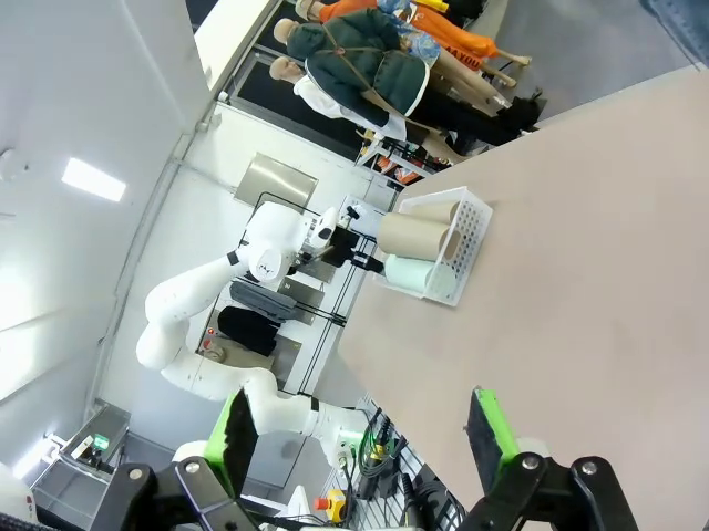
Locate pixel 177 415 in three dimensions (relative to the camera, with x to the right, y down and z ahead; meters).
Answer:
(-2.116, 1.615, 4.249)

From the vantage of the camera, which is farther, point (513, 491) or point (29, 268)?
point (29, 268)

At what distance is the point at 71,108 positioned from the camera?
5.719 feet

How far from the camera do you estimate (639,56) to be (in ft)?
4.710

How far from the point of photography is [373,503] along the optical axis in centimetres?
93.4

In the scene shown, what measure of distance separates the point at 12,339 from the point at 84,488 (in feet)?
5.682

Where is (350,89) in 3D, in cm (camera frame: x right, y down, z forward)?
(-3.0, -103.7, 201.3)

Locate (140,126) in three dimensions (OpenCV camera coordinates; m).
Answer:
(-1.759, -1.246, 2.771)

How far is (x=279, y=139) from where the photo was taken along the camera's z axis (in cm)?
435.3

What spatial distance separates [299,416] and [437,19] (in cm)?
272.4

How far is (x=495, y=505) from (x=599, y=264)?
0.425 m

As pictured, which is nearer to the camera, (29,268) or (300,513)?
(300,513)

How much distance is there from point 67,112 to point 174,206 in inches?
97.61

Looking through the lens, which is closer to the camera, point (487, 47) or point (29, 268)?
point (29, 268)

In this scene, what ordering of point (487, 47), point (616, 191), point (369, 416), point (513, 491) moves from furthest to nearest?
1. point (487, 47)
2. point (369, 416)
3. point (616, 191)
4. point (513, 491)

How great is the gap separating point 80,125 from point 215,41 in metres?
2.523

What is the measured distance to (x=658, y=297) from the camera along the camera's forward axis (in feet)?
1.028

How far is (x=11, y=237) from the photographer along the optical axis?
1.689 meters

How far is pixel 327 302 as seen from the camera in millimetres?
4522

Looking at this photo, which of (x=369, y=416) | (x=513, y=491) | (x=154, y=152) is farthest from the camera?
(x=154, y=152)

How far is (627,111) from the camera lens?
0.422m

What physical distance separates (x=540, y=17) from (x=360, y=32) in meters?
1.917

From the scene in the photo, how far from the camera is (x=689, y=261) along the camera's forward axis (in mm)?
287
